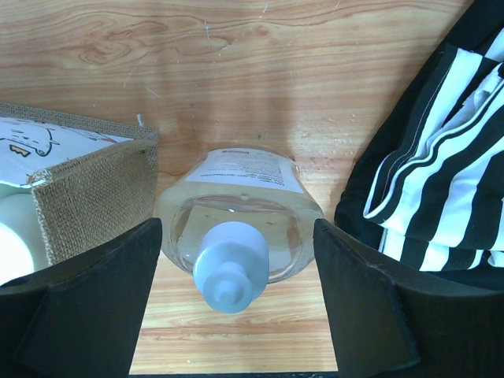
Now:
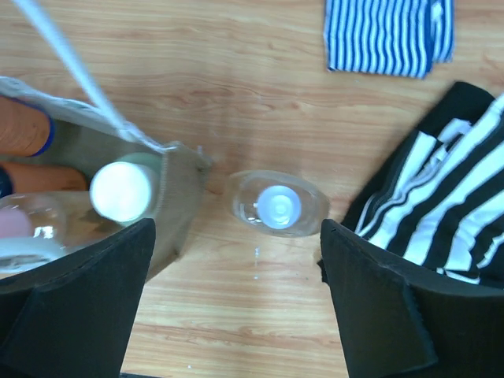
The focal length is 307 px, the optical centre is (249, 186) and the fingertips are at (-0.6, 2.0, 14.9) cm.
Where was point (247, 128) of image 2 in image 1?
[199, 78]
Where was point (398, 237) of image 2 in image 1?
[425, 210]
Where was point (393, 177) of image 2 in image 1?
[416, 127]
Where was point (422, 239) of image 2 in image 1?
[459, 208]
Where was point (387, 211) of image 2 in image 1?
[408, 174]
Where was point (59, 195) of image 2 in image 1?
out of view
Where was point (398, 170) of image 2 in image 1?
[423, 116]
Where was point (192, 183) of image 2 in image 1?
[130, 182]
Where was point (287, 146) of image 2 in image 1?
[259, 95]
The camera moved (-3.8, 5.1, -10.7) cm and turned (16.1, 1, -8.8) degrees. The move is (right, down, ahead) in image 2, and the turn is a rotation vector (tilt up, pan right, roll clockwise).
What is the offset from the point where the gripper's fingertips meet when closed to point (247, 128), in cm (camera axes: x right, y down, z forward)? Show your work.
Match in image 1: (199, 78)
Lens distortion: small
Without the rotation = (199, 78) rotated by (-16.1, -1, 8.8) degrees = (206, 162)
Parallax in x = 206 - 247 = -41 px
Pixels from centre = 206 - 249 = -43 px
Depth = (focal length × move right - pixels from centre × move ahead) / parallax = (307 × (-3.8) - (-43) × (-10.7)) / (-41) = (-1166.6 - 460.1) / (-41) = -1626.7 / (-41) = 39.7 cm
Right of the camera = (x - centre x) × depth / focal length = (247 - 249) × 39.7 / 307 = -0.3 cm
Down from the camera = (y - centre y) × depth / focal length = (128 - 186) × 39.7 / 307 = -7.5 cm
Offset = (right, down, depth) - fingertips = (-0.3, -7.5, 39.7) - (-0.6, 2.0, 14.9) = (0.3, -9.5, 24.8) cm
Would the fingertips close on that exact spot? no
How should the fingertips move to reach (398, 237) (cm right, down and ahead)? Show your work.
Match in image 1: (425, 210)
Lens distortion: small
Without the rotation = (425, 210) rotated by (-16.1, -1, 8.8) degrees = (418, 329)
Parallax in y = 329 - 237 = 92 px
Pixels from centre = 329 - 186 = 143 px
Depth = (focal length × move down - pixels from centre × move ahead) / parallax = (307 × 5.1 - 143 × (-10.7)) / 92 = (1565.7 - (-1530.1)) / 92 = 3095.8 / 92 = 33.6 cm
Right of the camera = (x - centre x) × depth / focal length = (398 - 249) × 33.6 / 307 = 16.3 cm
Down from the camera = (y - centre y) × depth / focal length = (237 - 186) × 33.6 / 307 = 5.6 cm
Offset = (right, down, depth) - fingertips = (16.3, 5.6, 33.6) - (-0.6, 2.0, 14.9) = (16.9, 3.6, 18.7) cm
Would the fingertips close on that exact spot? no
